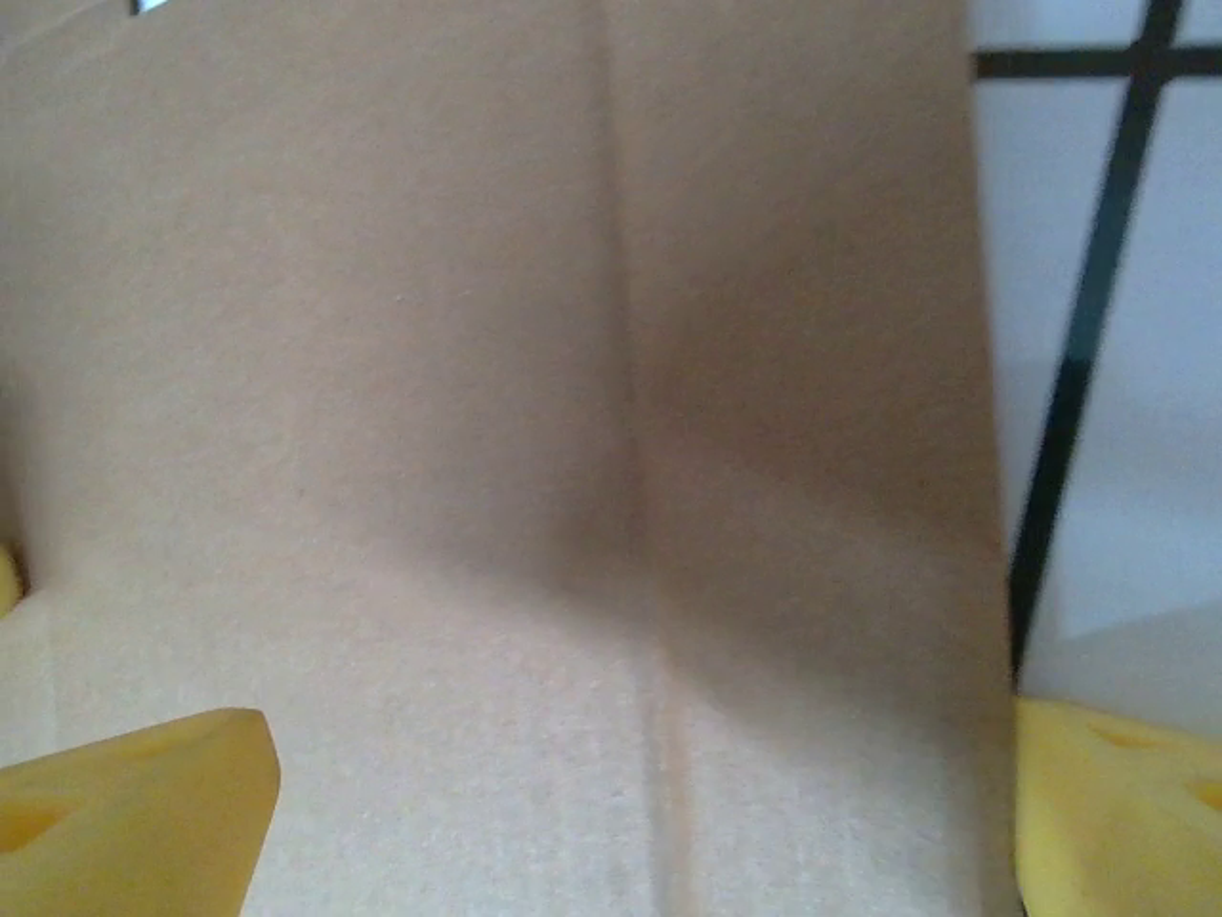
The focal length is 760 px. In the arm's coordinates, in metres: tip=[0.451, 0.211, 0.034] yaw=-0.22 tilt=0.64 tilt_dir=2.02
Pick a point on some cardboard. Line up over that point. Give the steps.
Cardboard: at (493, 371)
Going straight down, the gripper lands at: (682, 702)
Error right in the image ≈ -0.031 m
Error up in the image ≈ 0.051 m
Image right, in the arm's axes = (cos(yaw), sin(yaw)) = (cos(-0.22), sin(-0.22)) = (0.976, -0.218)
Image up, in the arm's axes = (-sin(yaw), cos(yaw)) = (0.218, 0.976)
Move = error right · image right + error up · image up = -0.031 · (0.976, -0.218) + 0.051 · (0.218, 0.976) = (-0.019, 0.057) m
Target = tip + move = (0.451, 0.211) + (-0.019, 0.057) = (0.432, 0.268) m
Length of the move = √((-0.019)² + 0.057²) = 0.060 m
Lined up before the move (within 0.02 m)? 0.060 ≥ 0.02, so no
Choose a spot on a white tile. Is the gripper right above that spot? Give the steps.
White tile: at (1045, 132)
Going straight down, the gripper lands at: (682, 702)
Error right in the image ≈ 0.048 m
Error up in the image ≈ 0.073 m
Image right, in the arm's axes = (cos(yaw), sin(yaw)) = (cos(-0.22), sin(-0.22)) = (0.976, -0.218)
Image up, in the arm's axes = (-sin(yaw), cos(yaw)) = (0.218, 0.976)
Move = error right · image right + error up · image up = 0.048 · (0.976, -0.218) + 0.073 · (0.218, 0.976) = (0.063, 0.061) m
Target = tip + move = (0.451, 0.211) + (0.063, 0.061) = (0.514, 0.272) m
Length of the move = √(0.063² + 0.061²) = 0.088 m
Lined up (within 0.02 m)? 0.088 ≥ 0.02, so no
